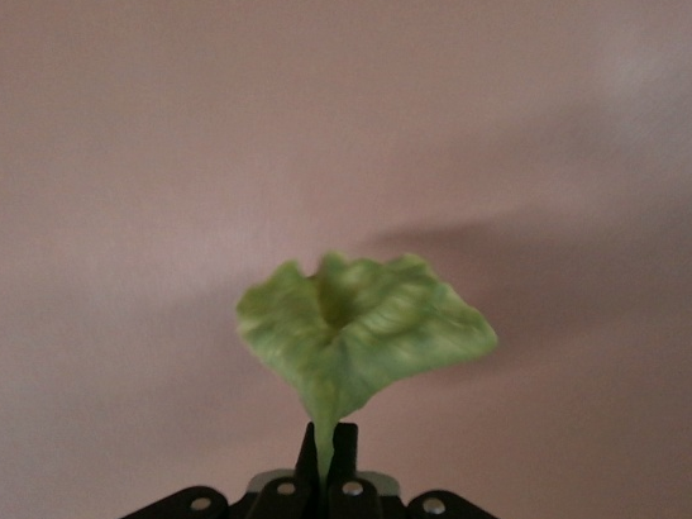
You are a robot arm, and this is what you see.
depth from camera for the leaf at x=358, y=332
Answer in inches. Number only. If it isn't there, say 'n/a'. 6.5
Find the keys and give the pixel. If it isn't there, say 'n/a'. n/a
